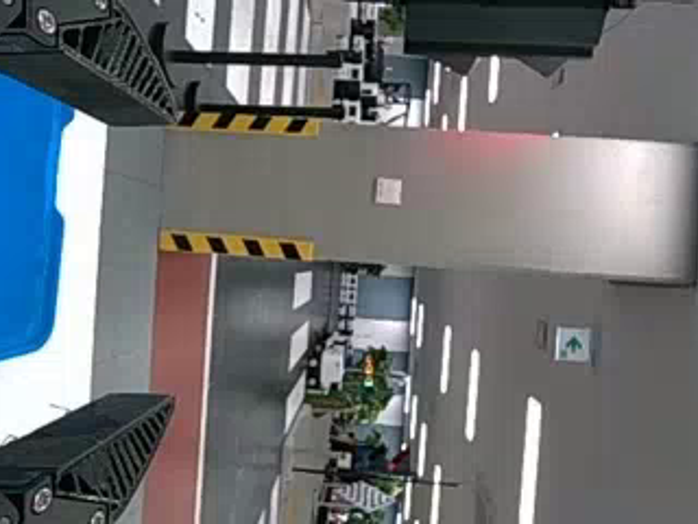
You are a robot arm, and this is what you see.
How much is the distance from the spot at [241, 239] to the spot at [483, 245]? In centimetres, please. approximately 119.7 centimetres
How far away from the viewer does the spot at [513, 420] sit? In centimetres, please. approximately 480.9 centimetres
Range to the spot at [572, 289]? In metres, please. approximately 3.641 metres
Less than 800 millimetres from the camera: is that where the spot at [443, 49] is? no
